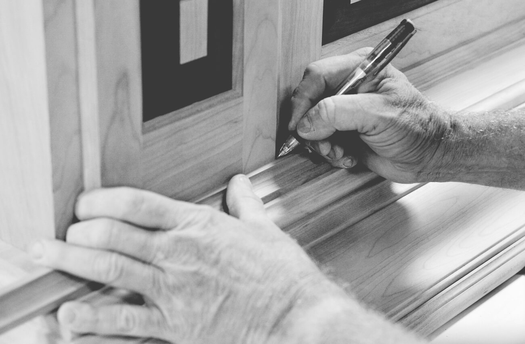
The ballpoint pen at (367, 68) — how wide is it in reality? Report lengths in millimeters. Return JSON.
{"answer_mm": 13}
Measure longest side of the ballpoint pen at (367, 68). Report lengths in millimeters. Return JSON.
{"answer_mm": 130}
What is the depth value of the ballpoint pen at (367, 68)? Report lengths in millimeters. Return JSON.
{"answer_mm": 740}
